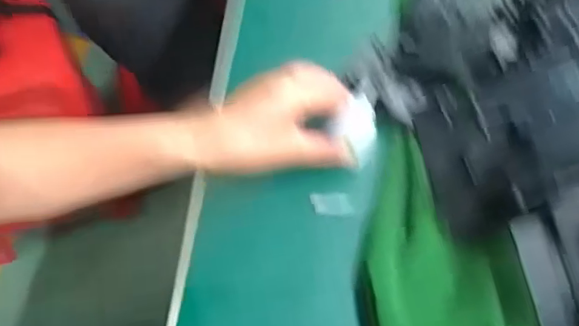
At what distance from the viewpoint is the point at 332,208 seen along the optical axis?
0.365 meters

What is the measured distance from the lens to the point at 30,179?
341 mm

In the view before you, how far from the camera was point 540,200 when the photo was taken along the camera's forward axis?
32.2 cm

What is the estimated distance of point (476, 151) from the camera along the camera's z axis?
36.1 centimetres

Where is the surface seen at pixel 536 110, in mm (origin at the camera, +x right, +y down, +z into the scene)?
(178, -38, 355)

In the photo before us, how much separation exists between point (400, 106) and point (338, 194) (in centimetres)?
9.9

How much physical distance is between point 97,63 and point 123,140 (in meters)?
0.571

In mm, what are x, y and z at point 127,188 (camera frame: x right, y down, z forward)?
(-126, 20, 360)

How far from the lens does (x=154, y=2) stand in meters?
0.764

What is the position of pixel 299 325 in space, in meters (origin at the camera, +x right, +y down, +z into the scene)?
(0.006, 0.110, 0.324)

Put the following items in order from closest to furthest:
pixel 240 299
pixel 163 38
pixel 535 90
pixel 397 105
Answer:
1. pixel 240 299
2. pixel 535 90
3. pixel 397 105
4. pixel 163 38

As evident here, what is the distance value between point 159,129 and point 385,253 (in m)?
0.191

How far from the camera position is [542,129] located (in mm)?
346

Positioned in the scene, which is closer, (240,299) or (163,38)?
(240,299)

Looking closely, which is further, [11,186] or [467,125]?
[467,125]

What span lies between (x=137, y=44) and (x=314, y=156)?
0.578 meters

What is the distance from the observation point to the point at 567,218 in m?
0.315

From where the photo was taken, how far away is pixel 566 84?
35.3 centimetres

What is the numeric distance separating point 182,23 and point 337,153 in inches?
20.70

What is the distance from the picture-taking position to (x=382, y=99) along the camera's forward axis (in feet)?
1.330

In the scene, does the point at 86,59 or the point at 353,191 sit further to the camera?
the point at 86,59

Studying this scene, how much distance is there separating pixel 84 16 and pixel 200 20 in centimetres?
20.7

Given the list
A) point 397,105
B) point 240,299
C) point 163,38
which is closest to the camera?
point 240,299
